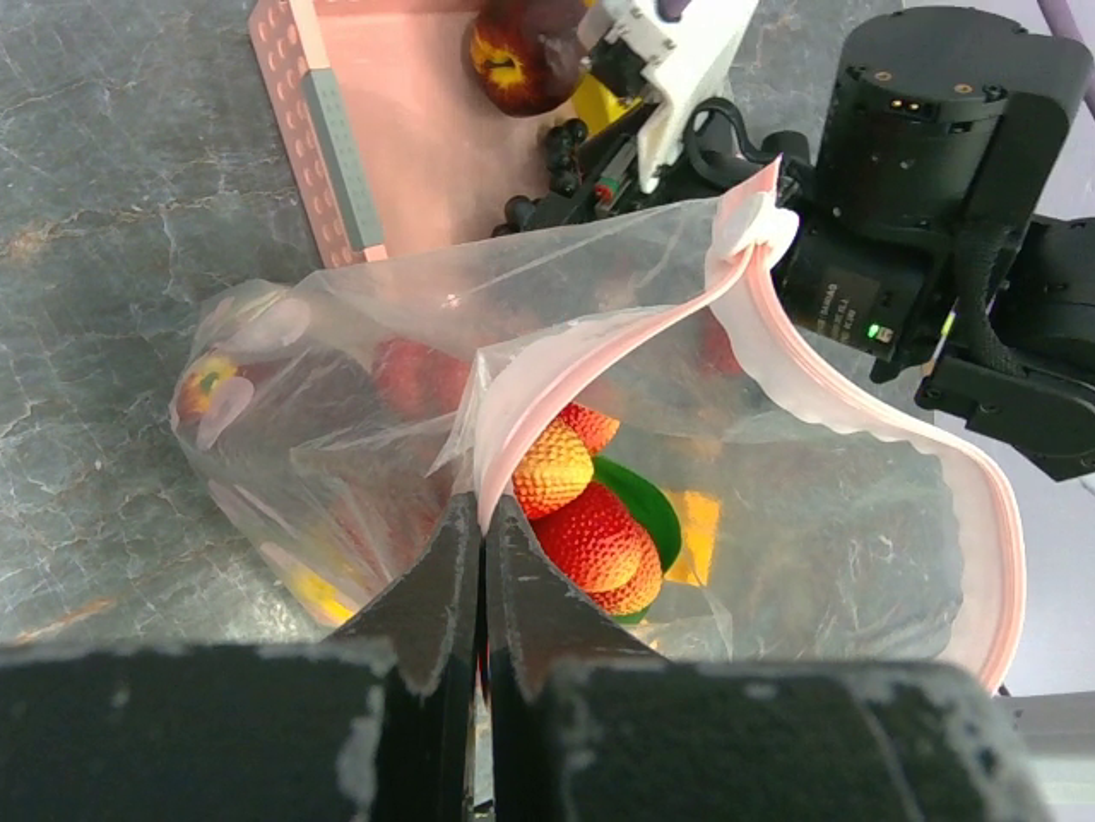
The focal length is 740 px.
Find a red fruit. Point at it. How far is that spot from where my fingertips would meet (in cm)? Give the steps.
Where the fingertips would meet: pixel (484, 506), depth ≈ 14.9 cm
Red fruit: pixel (596, 543), depth ≈ 24.5 cm
Forward = object depth − fingertip depth = 24.5 − 14.9 = 9.6 cm
Right of the fingertips ≈ 3.6 cm
Down from the fingertips ≈ 2.5 cm
Straight-line distance = √(forward² + right² + down²) = √(9.6² + 3.6² + 2.5²) = 10.6 cm
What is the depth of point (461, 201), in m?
0.46
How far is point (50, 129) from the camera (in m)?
0.34
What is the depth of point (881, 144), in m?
0.23
